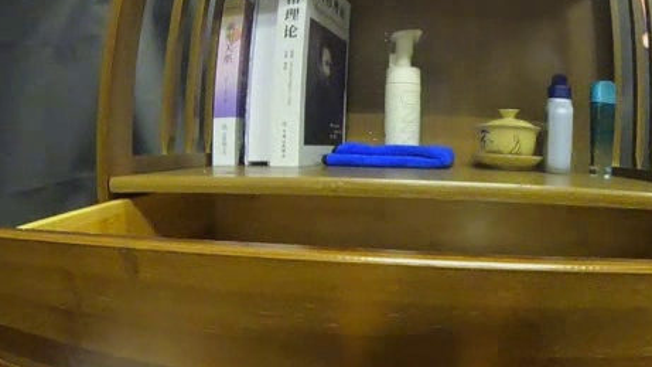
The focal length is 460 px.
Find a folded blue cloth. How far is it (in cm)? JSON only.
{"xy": [391, 157], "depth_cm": 49.6}
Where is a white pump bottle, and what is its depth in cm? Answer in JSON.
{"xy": [402, 91], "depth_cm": 54.8}
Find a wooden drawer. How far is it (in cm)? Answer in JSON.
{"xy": [427, 347], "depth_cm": 14.1}
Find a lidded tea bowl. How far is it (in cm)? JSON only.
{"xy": [508, 138], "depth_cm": 52.1}
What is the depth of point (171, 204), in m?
0.361
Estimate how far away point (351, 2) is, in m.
0.603
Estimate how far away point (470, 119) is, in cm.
64.0
